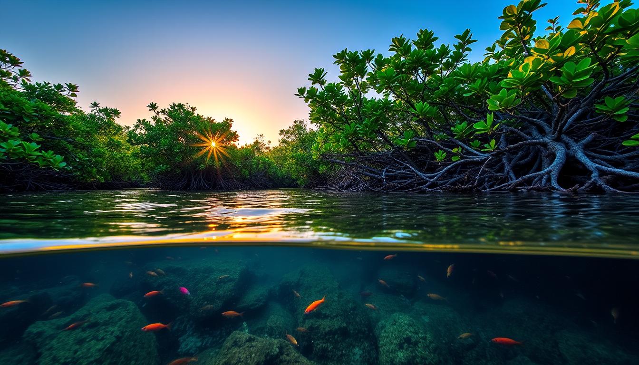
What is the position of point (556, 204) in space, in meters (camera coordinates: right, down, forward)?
(3.39, 0.31, 3.13)

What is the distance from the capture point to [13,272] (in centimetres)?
968

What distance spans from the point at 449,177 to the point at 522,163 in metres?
1.68

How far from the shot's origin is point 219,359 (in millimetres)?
4012

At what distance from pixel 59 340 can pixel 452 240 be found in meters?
7.64

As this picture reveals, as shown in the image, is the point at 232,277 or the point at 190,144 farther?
the point at 190,144

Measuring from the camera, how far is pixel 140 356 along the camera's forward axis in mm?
4586

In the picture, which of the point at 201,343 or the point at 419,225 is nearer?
the point at 419,225

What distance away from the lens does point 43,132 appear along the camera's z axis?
777 cm

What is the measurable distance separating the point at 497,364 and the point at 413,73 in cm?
700

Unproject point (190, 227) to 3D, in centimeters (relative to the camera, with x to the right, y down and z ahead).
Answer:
(-153, 53, 259)

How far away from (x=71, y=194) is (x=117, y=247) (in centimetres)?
900

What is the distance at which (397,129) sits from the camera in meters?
8.01

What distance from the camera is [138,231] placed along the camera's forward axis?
247 centimetres

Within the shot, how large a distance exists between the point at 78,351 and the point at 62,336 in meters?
0.89

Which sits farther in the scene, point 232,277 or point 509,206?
point 232,277

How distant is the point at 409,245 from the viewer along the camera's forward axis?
216 cm

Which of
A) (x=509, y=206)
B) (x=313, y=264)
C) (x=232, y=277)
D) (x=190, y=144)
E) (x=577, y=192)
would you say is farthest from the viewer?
(x=190, y=144)

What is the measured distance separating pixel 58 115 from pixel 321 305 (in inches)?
410

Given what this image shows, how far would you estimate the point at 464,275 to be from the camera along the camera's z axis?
8.38m

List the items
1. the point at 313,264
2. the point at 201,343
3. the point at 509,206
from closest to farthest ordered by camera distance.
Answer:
1. the point at 509,206
2. the point at 201,343
3. the point at 313,264

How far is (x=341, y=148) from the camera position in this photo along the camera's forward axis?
22.1 feet

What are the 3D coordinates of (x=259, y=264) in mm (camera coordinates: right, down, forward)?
(-3402, 4650, 12500)
